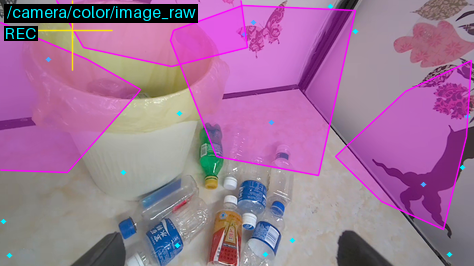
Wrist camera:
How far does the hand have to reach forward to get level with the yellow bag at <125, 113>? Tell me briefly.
Around 19.1 cm forward.
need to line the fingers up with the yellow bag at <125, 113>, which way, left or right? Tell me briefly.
It's left for the yellow bag at <125, 113>.
